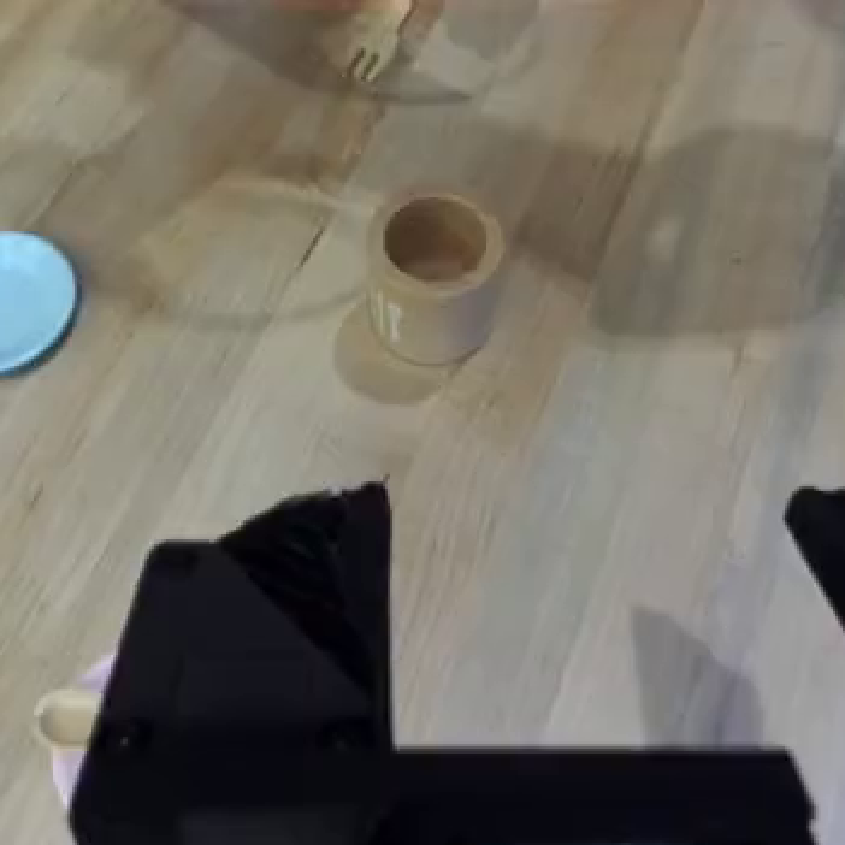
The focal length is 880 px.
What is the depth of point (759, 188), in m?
0.447
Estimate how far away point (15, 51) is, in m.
0.498
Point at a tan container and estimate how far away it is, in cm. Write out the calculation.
Pixel: (434, 239)
Endpoints: (435, 193), (435, 362)
Apparent size = 362 - 193 = 169 px
Physical size ≈ 7.3 cm
Depth = focal length * physical size / apparent size = 880 * 7.3 / 169 = 38.0 cm
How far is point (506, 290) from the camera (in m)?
0.424
